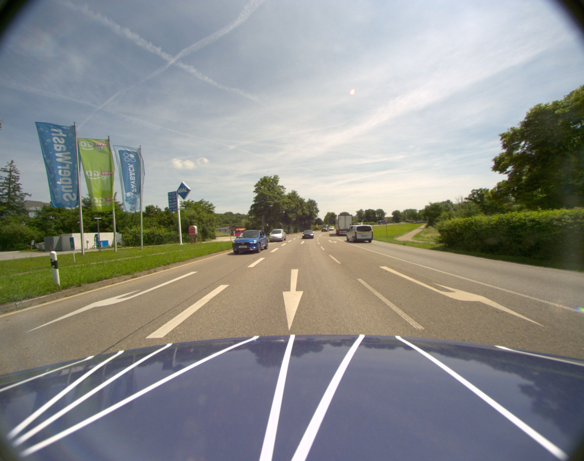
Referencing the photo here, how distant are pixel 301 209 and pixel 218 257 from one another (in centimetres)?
5246

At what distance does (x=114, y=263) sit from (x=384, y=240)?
23365mm

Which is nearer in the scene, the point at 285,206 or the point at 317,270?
the point at 317,270

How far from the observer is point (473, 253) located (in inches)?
445

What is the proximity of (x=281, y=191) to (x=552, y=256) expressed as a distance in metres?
44.6

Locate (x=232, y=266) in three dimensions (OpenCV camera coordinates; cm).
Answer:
(-296, 167, 1006)

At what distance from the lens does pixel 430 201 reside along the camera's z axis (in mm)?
73764

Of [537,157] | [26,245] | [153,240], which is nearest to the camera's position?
[537,157]

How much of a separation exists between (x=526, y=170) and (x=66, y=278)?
26.9 metres

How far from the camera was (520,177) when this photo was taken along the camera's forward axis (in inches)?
554

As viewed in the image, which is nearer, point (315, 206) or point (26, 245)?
point (26, 245)

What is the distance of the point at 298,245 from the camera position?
68.8 feet

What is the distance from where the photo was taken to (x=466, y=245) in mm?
11645

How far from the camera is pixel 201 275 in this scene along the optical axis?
8228 mm

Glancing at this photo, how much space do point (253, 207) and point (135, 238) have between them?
22.9 metres

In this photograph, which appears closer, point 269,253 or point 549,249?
point 549,249

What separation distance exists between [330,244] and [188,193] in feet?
54.9

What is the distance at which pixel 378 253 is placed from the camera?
41.7 ft

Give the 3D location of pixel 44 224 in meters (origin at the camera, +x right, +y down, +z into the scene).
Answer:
(-46.43, -1.65, 38.34)

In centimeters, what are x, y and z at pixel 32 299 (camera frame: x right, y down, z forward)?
(-635, 163, 499)

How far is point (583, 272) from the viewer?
6.65 metres

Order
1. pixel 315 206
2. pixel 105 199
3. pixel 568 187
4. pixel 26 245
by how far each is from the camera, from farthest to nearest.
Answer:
pixel 315 206
pixel 26 245
pixel 105 199
pixel 568 187

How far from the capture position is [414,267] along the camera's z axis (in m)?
8.28
